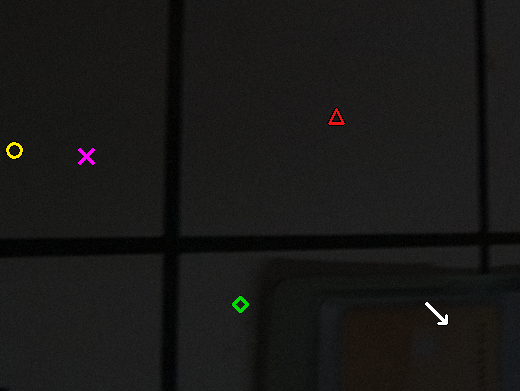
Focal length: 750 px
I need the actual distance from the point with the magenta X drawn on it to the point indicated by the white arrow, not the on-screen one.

Straight line: 10.6 centimeters.

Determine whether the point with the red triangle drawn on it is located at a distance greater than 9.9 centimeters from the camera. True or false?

true

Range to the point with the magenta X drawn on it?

Estimated at 17.2 centimeters.

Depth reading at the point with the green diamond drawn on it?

18.7 centimeters from the camera.

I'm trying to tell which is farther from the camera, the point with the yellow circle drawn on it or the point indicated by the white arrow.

The point indicated by the white arrow is farther.

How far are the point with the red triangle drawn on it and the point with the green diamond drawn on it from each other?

~5.6 centimeters

